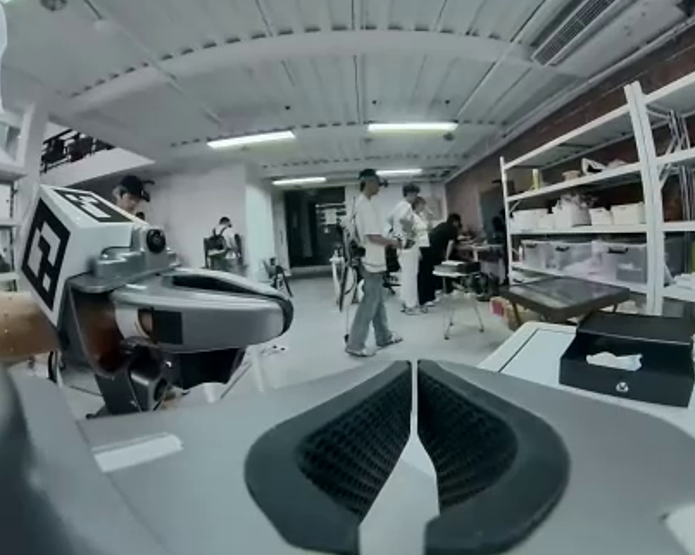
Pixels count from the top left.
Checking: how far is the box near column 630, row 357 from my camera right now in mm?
315 mm
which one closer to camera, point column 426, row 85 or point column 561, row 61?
Point column 561, row 61
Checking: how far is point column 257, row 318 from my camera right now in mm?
164 mm
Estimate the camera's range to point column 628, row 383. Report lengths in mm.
270 mm
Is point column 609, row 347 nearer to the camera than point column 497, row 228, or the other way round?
Point column 609, row 347
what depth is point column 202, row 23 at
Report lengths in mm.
1494 mm
